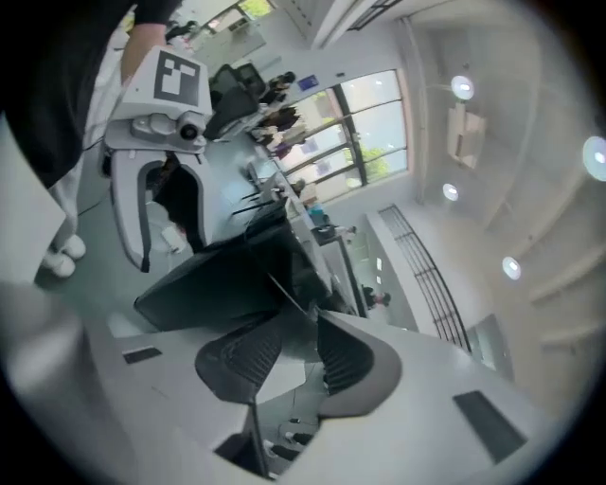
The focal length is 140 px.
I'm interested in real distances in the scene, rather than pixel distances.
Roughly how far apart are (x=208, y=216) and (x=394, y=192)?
6.127 metres

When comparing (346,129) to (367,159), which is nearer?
(346,129)

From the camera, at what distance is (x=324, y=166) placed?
4409mm

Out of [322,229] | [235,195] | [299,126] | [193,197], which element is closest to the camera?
[193,197]

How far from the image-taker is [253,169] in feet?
8.578

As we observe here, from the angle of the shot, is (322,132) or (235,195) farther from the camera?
(322,132)

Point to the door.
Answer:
(222, 279)

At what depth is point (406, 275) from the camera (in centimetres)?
373.5

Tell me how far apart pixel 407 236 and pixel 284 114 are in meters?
5.275

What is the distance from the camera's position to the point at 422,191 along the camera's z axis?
425.1 cm

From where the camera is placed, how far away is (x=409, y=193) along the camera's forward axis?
4730 mm

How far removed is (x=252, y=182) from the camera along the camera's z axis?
8.718 feet

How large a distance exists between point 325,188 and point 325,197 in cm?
39.6

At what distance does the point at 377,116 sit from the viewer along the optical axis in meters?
3.098

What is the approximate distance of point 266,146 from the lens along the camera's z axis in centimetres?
349.6

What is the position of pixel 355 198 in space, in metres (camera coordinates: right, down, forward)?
(1.961, -1.577, 4.943)

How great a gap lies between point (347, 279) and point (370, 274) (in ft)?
19.102

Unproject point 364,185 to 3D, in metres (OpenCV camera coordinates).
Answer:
(2.287, -2.076, 4.837)
